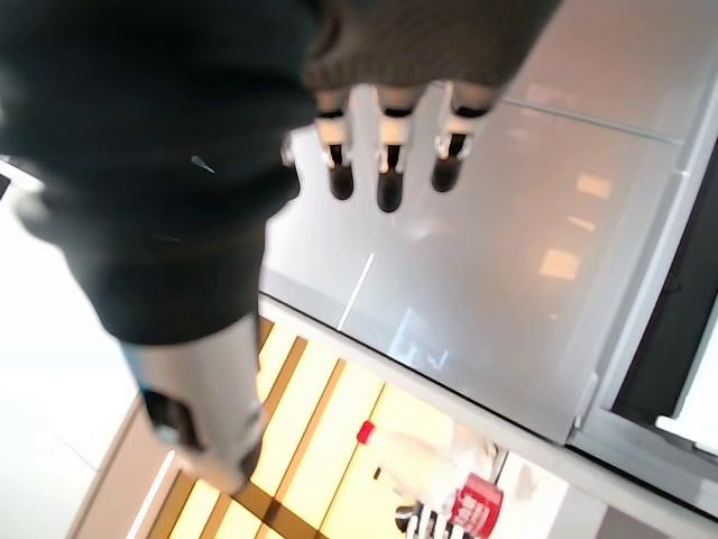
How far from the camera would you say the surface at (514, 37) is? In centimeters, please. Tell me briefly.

Maybe 6.6 centimetres.

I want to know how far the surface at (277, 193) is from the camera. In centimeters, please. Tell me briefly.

6.5 centimetres or so.

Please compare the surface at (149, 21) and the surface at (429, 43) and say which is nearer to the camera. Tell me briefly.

Pretty sure it's the surface at (149, 21).

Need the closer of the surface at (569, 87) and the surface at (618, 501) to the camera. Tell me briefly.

It's the surface at (618, 501).

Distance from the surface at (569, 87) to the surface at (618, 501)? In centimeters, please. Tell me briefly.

~55.9 centimetres

